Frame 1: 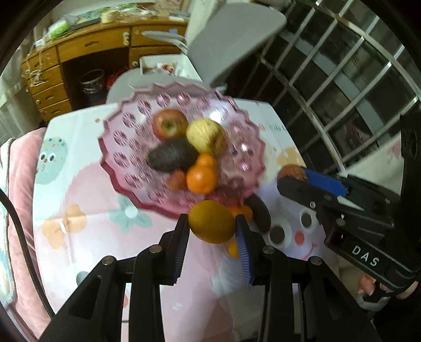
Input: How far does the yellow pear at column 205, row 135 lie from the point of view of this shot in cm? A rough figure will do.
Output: About 25 cm.
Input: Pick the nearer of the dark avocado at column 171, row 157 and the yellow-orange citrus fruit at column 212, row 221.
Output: The yellow-orange citrus fruit.
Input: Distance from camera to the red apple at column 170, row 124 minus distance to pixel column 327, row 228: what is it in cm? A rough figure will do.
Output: About 18 cm.
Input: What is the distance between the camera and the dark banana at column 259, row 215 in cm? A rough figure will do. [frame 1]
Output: About 27 cm.
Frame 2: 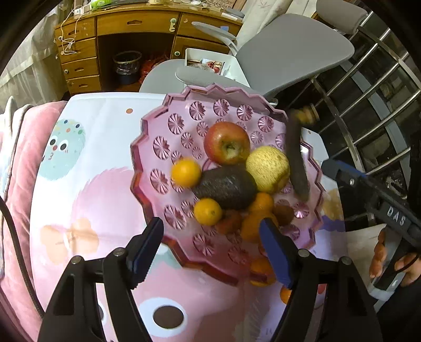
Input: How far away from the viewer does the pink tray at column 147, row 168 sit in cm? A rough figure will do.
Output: About 16 cm.
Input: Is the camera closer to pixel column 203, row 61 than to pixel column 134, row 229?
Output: No.
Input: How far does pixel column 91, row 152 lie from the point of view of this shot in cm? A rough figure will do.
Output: About 20 cm.
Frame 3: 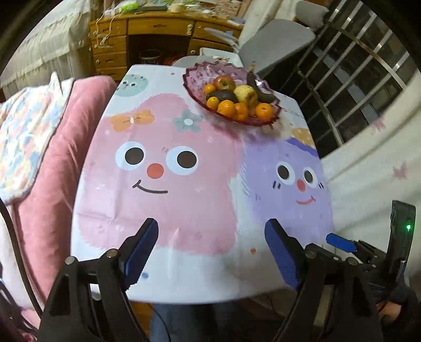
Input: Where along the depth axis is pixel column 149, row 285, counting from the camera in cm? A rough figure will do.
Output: About 23 cm.
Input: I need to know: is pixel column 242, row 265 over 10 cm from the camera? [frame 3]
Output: Yes.
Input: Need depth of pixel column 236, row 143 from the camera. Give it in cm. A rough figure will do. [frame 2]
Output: About 21 cm.
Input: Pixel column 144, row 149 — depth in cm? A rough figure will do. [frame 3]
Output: About 32 cm.
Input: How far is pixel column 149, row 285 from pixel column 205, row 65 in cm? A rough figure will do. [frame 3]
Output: About 57 cm.
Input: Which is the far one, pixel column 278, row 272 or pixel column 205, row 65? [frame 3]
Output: Pixel column 205, row 65.
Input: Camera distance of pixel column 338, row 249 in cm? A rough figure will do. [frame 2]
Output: About 27 cm.
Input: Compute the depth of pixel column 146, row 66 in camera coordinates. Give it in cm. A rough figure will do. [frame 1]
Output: About 64 cm.
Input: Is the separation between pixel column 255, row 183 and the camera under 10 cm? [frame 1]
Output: No.
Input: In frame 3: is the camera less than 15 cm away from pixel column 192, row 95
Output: No.
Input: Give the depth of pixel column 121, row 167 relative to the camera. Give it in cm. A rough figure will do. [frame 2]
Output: About 21 cm.
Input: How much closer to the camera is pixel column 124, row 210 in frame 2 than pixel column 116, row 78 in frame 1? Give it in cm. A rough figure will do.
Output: 80 cm.
